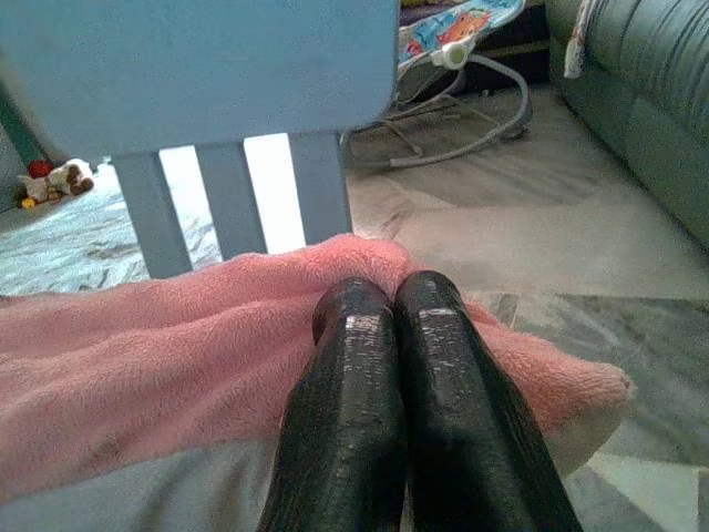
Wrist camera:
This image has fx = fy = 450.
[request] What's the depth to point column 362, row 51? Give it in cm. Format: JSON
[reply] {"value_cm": 34.0}
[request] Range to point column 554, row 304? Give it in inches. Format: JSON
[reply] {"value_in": 32.5}
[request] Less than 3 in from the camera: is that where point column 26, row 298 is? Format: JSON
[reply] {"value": false}
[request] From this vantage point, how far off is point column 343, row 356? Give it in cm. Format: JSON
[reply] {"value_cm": 6.5}
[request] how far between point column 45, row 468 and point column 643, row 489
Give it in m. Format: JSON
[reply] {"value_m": 0.680}
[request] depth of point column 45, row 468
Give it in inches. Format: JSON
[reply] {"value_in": 3.9}
